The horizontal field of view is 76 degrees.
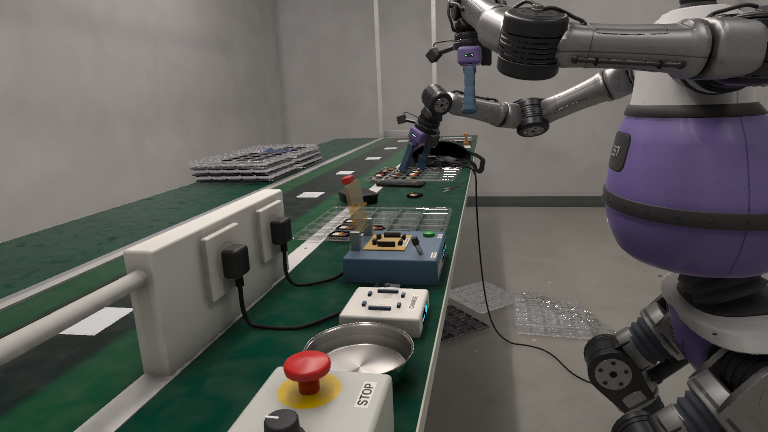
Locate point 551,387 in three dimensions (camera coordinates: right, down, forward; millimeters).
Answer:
(606, 620, 1784)

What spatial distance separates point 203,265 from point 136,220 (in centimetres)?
84.5

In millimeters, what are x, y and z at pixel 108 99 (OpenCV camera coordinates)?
(-1456, -616, 2607)

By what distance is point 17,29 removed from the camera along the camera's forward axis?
2099 mm

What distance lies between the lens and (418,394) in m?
0.504

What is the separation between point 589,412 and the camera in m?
1.638

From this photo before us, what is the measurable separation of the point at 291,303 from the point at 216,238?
174mm

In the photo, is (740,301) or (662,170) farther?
(740,301)

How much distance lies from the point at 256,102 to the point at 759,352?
4.017m

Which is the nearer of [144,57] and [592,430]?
[592,430]

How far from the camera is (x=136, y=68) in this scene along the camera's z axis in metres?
2.813

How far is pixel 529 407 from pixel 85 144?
235.8cm

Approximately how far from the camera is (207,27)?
138.66 inches

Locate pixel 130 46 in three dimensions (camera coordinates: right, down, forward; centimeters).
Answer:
(-142.0, -95.0, 276.4)

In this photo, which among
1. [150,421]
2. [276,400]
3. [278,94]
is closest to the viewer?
[276,400]

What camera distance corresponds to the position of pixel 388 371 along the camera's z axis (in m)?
0.487

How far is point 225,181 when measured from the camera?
190.0cm

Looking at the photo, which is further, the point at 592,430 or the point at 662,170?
the point at 592,430

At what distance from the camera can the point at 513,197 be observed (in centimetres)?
456.7

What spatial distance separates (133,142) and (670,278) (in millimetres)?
2708

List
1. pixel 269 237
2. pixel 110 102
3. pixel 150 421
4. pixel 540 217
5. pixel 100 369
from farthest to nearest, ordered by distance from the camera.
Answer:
1. pixel 540 217
2. pixel 110 102
3. pixel 269 237
4. pixel 100 369
5. pixel 150 421

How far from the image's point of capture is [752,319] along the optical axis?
0.960 meters

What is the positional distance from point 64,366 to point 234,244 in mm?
241
